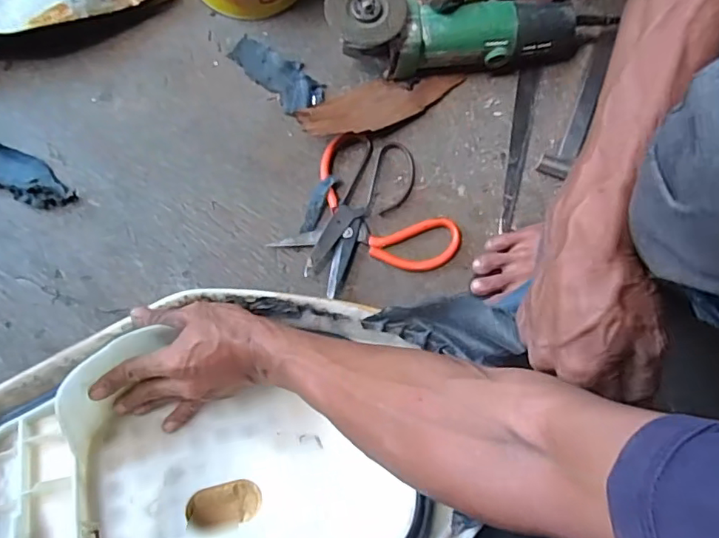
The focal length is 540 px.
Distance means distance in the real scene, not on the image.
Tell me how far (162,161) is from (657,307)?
49.8 cm

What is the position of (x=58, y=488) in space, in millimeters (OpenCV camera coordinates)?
(-260, 190, 443)

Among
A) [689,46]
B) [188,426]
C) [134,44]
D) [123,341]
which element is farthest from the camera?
[134,44]

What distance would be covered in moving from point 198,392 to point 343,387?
160 millimetres

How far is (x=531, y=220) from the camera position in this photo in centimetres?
60.5

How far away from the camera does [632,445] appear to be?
0.220 meters

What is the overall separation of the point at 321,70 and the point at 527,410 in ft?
1.593

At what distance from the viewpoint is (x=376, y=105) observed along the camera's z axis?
615mm

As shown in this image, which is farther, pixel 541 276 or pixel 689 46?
pixel 541 276

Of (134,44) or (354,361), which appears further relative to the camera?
(134,44)

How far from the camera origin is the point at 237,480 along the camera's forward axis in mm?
484

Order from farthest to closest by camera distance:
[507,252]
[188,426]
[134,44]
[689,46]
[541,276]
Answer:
[134,44], [507,252], [188,426], [541,276], [689,46]

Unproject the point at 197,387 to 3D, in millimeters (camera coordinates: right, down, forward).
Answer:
(-137, 100, 442)

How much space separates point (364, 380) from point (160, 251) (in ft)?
1.102

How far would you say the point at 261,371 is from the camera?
0.438 meters

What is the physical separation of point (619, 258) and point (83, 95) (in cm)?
57.3

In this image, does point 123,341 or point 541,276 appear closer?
point 541,276

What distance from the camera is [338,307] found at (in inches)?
19.56

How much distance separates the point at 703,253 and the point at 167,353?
14.57 inches

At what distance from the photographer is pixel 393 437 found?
0.308m

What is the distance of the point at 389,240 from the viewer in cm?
58.6

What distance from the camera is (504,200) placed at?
612 millimetres

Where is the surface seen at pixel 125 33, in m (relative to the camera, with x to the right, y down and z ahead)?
(-0.270, -0.269, 0.630)
